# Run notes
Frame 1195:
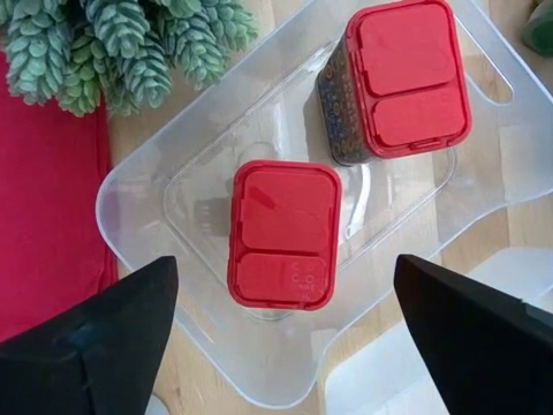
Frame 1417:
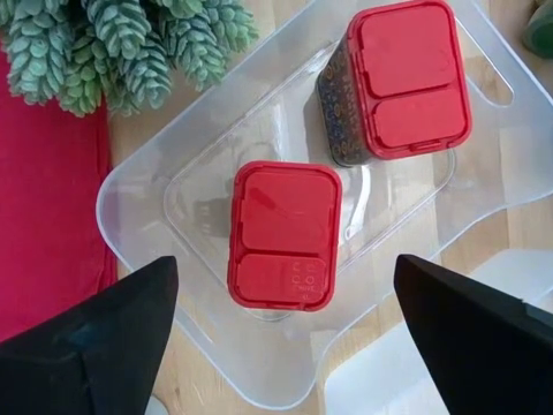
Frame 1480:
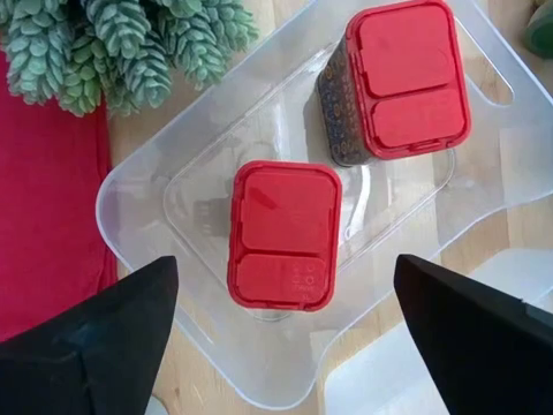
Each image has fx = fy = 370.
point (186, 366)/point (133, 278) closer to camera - point (133, 278)
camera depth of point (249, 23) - 162 millimeters
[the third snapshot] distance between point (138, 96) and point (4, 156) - 150 millimeters
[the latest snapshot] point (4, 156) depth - 228 millimeters
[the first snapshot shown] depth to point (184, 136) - 244 millimeters
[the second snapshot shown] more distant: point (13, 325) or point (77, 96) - point (13, 325)
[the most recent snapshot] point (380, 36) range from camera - 165 millimeters
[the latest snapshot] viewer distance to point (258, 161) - 166 millimeters
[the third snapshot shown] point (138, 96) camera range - 142 millimeters
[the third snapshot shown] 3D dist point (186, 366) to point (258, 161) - 167 millimeters
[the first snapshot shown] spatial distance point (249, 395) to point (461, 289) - 146 millimeters
